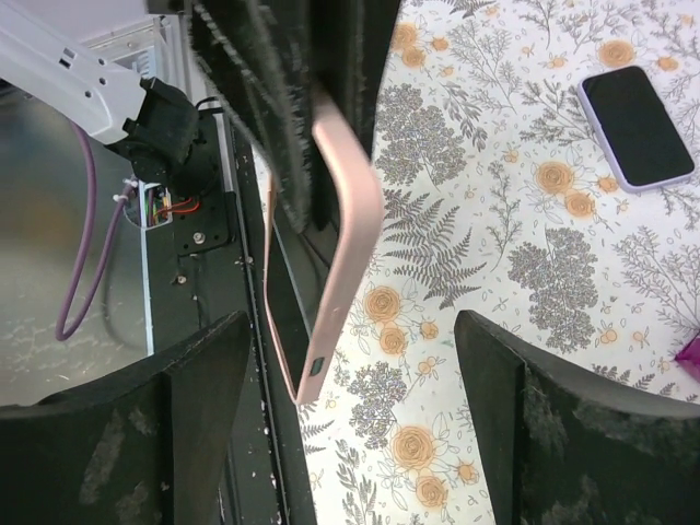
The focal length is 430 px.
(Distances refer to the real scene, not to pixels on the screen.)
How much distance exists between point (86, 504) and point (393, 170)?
18.86 inches

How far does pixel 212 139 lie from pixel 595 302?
19.37 inches

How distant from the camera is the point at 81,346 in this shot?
20.04 inches

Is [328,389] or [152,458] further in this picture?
[328,389]

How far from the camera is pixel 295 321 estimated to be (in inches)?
7.30

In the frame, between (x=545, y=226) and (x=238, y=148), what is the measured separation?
1.272 ft

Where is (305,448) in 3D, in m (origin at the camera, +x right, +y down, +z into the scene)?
(-0.049, 0.184, 0.432)

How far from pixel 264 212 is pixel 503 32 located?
0.38 m

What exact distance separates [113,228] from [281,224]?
1.485 ft

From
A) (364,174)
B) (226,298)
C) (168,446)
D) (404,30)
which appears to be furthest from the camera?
(404,30)

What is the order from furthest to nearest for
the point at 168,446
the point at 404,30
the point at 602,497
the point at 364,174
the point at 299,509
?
the point at 404,30, the point at 299,509, the point at 364,174, the point at 168,446, the point at 602,497

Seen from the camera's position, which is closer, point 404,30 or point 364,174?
point 364,174

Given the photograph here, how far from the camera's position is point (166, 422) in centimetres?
8.6

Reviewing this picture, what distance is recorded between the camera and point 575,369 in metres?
0.09

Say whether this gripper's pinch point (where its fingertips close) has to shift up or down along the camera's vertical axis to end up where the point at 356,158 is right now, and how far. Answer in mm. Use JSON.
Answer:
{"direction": "up", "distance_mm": 49}

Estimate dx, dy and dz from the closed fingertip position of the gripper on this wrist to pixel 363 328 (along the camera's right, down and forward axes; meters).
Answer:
(0.012, 0.047, 0.311)

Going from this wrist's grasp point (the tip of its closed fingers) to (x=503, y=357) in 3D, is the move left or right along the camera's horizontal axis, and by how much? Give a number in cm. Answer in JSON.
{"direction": "right", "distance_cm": 3.7}

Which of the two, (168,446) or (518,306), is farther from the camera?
(518,306)

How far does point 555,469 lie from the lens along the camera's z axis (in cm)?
7.5

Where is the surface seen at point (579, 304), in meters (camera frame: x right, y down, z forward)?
(0.227, 0.038, 0.430)

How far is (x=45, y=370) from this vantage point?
508 millimetres

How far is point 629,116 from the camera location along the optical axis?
1.540 feet

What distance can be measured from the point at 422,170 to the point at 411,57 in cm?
16.7

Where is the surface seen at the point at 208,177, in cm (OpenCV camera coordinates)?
(-17.9, -11.0, 52.4)

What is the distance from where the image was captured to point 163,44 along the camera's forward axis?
63.6 cm

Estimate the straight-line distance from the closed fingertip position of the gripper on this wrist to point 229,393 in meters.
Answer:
0.05

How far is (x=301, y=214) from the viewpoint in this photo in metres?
0.14
